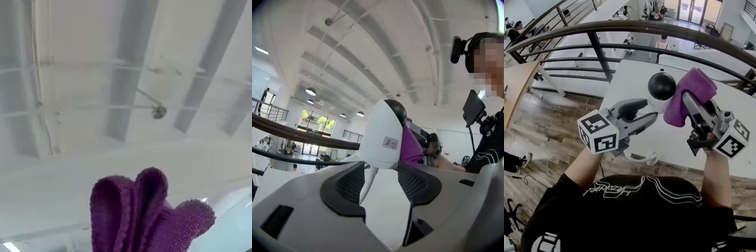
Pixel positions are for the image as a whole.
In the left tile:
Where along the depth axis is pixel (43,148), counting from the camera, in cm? 273.8 cm
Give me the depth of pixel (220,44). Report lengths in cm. 306.3 cm
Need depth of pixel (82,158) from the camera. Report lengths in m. 3.121 m
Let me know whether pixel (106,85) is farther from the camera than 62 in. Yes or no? yes
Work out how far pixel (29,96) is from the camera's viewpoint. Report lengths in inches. 86.8 in
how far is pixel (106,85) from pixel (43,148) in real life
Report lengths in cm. 138.8 cm
